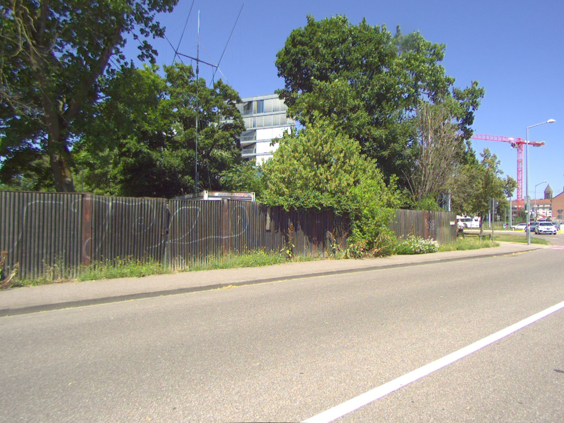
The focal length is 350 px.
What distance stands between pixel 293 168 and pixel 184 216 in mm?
8877

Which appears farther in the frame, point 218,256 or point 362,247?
point 362,247

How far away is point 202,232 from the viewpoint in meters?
10.5

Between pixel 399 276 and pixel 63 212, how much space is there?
8.72m

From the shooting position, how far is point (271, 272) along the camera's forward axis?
9381mm

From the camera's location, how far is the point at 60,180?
15.9 metres

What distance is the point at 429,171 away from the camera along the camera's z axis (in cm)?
2073

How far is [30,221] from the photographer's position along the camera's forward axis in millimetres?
7796

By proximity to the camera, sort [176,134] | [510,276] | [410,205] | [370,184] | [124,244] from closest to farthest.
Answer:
[124,244], [510,276], [370,184], [410,205], [176,134]

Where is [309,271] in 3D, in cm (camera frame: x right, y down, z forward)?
(78, 163, 988)

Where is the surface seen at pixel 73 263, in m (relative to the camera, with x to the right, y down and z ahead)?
(-5.11, 1.22, 8.31)

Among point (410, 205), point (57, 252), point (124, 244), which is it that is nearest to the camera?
point (57, 252)

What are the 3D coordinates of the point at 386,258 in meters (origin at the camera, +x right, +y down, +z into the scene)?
(3.85, 1.68, 13.01)

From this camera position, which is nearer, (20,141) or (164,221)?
(164,221)

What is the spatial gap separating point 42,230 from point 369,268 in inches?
357

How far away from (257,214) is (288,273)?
3.02 m

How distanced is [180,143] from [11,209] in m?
23.4

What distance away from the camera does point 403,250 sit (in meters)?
16.0

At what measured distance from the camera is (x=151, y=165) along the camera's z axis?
95.2ft

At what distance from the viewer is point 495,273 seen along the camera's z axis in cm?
1035

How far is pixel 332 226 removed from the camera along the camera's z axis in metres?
14.2

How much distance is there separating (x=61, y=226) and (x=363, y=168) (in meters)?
14.2
